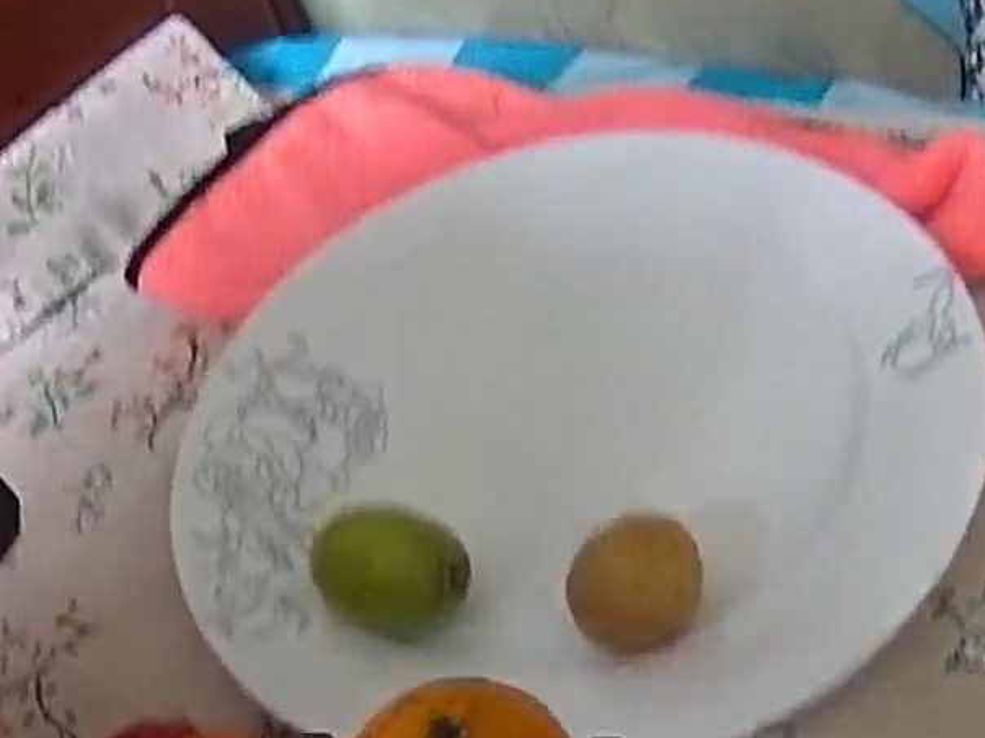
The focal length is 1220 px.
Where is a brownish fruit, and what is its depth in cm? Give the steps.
Location: (635, 580)
Edges: (566, 602), (704, 568)
Span in pixels = √((704 - 566)² + (602 - 568)²) = 142 px
True span ≈ 2.9 cm
Depth = focal length × true span / span in pixels = 1220 × 2.9 / 142 = 24.9 cm
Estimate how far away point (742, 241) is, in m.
0.32
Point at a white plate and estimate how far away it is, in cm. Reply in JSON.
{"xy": [796, 429], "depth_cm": 27.8}
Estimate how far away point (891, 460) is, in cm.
25.6
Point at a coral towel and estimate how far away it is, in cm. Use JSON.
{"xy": [635, 119], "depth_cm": 36.1}
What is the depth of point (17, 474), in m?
0.36
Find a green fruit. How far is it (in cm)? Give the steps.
Location: (390, 572)
Edges: (311, 537), (461, 602)
Span in pixels = √((461 - 311)² + (602 - 537)²) = 163 px
True span ≈ 3.7 cm
Depth = focal length × true span / span in pixels = 1220 × 3.7 / 163 = 27.7 cm
